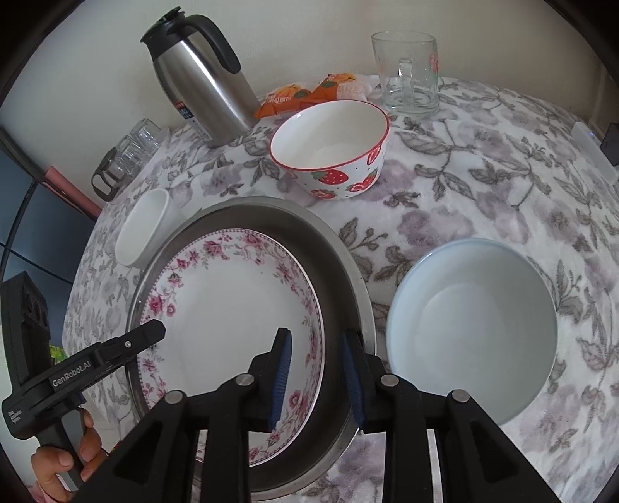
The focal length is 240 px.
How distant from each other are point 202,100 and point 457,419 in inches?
17.26

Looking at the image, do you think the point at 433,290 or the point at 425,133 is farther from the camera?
the point at 425,133

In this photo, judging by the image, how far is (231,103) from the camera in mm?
297

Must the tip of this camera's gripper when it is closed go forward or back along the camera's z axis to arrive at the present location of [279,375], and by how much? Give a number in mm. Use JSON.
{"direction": "back", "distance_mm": 42}

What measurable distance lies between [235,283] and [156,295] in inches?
3.41

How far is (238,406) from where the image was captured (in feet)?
0.215

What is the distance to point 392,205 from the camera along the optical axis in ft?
0.688

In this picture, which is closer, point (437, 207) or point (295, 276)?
point (295, 276)

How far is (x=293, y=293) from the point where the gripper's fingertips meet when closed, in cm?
4.1

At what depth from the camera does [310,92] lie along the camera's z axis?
0.285 metres

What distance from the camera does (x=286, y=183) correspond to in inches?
10.29

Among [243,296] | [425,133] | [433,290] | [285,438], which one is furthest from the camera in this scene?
[425,133]

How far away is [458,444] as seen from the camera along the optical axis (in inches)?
1.78

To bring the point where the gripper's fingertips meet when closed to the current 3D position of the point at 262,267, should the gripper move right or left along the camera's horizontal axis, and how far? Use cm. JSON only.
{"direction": "left", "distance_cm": 4.1}

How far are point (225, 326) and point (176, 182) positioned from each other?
0.319 meters

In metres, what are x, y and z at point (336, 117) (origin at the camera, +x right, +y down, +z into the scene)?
(0.025, -0.172, 0.223)

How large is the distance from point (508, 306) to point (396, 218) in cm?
12.3

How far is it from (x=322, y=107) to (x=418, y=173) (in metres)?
0.125

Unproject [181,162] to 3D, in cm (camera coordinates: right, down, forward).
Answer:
(-27.0, -22.3, 39.0)

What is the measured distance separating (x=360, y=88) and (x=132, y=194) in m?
0.548

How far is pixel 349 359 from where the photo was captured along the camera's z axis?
9.8 cm

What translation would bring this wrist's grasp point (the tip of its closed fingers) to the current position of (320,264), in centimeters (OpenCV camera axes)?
(0.3, -4.2, 1.7)

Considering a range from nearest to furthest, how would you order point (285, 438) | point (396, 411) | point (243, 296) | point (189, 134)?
point (396, 411), point (285, 438), point (243, 296), point (189, 134)

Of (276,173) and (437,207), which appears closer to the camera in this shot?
(437,207)

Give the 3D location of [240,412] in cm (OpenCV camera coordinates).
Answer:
(-2.4, 4.5, 6.4)

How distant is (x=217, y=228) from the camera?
0.190 meters

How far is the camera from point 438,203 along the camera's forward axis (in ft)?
0.639
